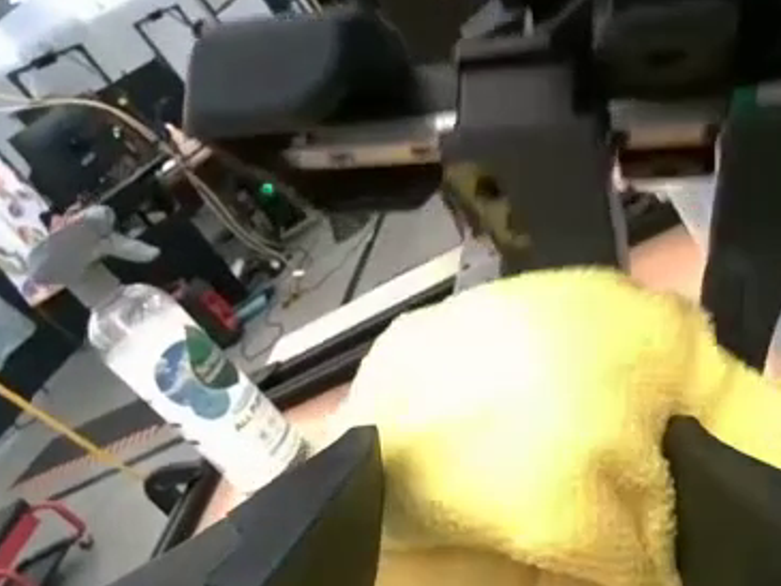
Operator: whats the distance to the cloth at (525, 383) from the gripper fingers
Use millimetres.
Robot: I'd put it at 14 millimetres.
